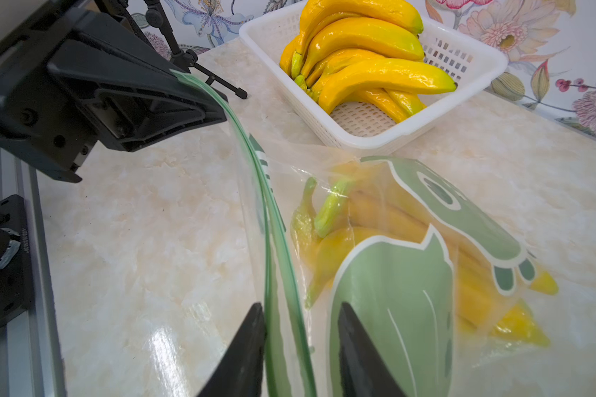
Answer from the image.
If a level laser beam moves upward across the image from its bottom, which of the banana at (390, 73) or the green zip strip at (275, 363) does it cross first?
The green zip strip.
If a tracker's offset is estimated x minus true x (rightward positive), and it put the estimate on the green zip strip when the truth was the banana, is the offset negative or positive?
Negative.
For a person standing opposite the camera and facing it, which side of the banana is the green zip strip on from their point of view, right or left?
Right.
If a cord tied at the lens exactly reached the green zip strip, would it be too short for the banana?
Yes.
